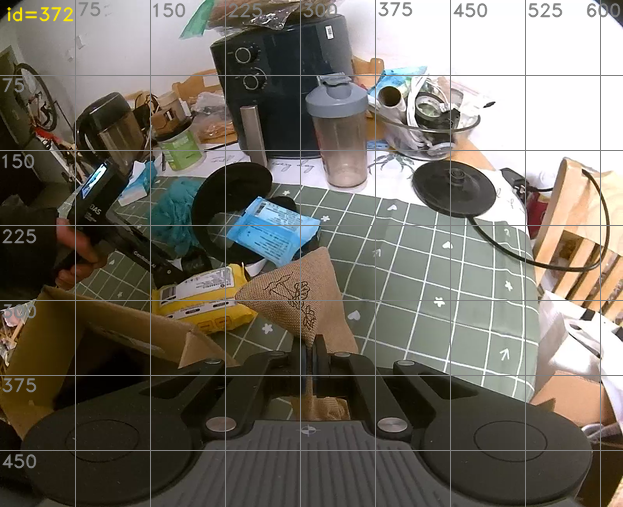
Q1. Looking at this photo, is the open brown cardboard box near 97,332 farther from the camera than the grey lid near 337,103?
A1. No

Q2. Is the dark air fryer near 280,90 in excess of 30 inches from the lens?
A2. No

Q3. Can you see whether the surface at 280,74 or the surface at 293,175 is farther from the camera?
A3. The surface at 293,175

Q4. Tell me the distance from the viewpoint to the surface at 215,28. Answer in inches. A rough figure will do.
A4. Roughly 14 inches

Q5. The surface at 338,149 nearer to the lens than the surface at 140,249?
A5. No

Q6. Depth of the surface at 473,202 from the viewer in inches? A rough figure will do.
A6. Roughly 16 inches

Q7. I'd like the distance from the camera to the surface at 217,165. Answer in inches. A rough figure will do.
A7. Roughly 25 inches

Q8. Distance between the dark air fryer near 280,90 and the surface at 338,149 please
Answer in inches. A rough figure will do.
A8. Roughly 7 inches

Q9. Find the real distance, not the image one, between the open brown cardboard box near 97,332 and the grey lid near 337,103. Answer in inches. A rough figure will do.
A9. Roughly 17 inches

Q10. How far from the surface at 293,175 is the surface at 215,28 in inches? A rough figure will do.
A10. Roughly 13 inches

